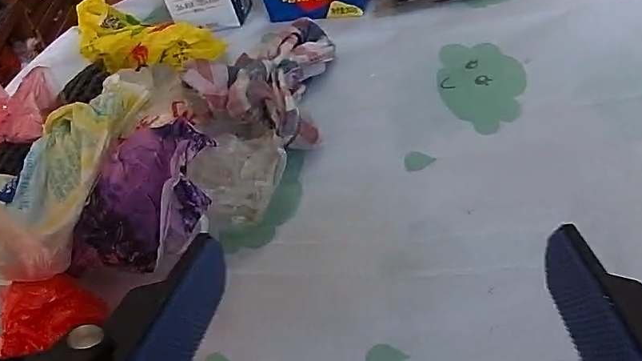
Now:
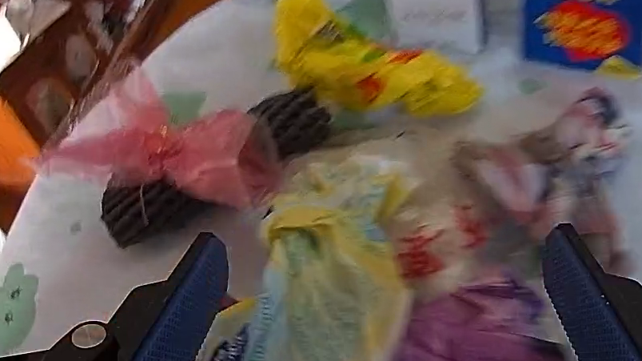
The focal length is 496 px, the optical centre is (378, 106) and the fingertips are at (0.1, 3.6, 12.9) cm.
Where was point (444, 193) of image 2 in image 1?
[166, 97]
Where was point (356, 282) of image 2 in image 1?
[83, 136]
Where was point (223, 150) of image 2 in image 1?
[32, 102]
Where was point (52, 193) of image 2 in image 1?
out of view
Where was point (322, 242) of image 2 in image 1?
[71, 123]
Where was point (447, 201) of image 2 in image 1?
[166, 100]
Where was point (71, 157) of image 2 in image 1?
out of view
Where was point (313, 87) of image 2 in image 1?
[101, 60]
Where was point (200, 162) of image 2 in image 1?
[19, 115]
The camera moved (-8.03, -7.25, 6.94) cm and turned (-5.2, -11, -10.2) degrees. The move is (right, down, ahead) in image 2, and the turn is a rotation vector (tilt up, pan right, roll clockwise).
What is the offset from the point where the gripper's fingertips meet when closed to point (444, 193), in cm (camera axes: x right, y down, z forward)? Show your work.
Same point in image 1: (166, 97)
Lens distortion: too large to triangulate
Depth ~ 17.7 cm
Right of the camera = (x - centre x) * depth / focal length = (444 - 378) * 17.7 / 496 = 2.4 cm
Down from the camera = (y - centre y) * depth / focal length = (193 - 106) * 17.7 / 496 = 3.1 cm
Offset = (right, down, depth) - fingertips = (2.4, 3.1, 17.7) - (0.1, 3.6, 12.9) = (2.3, -0.5, 4.8) cm
If I closed now, would that point be between the fingertips? no
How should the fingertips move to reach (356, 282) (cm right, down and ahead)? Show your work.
Same point in image 1: (83, 136)
Lens distortion: noticeable, but triangulation still works here
Without the rotation = (83, 136) rotated by (5.2, 11, 10.2) degrees = (202, 50)
Disparity in y = 50 - 282 = -232 px
Pixels from centre = 50 - 106 = -56 px
Depth = (focal length * move down - pixels from centre * move ahead) / disparity = (496 * (-7.25) - (-56) * 6.94) / (-232) = (-3596 - (-388.64)) / (-232) = -3207.36 / (-232) = 13.8 cm
Right of the camera ~ -0.6 cm
Down from the camera ~ 5.1 cm
Offset = (right, down, depth) - fingertips = (-0.6, 5.1, 13.8) - (0.1, 3.6, 12.9) = (-0.7, 1.5, 0.9) cm
If I closed now, would that point be between the fingertips? maybe
